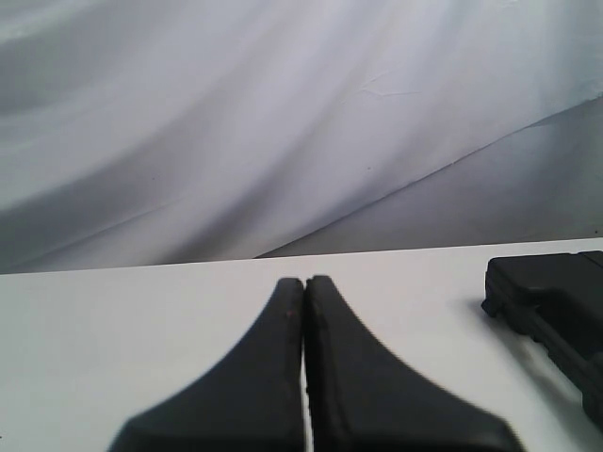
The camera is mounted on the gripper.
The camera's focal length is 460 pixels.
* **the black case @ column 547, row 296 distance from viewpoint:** 48.1 cm.
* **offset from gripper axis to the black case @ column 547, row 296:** Right: 25.3 cm, then down: 18.5 cm.
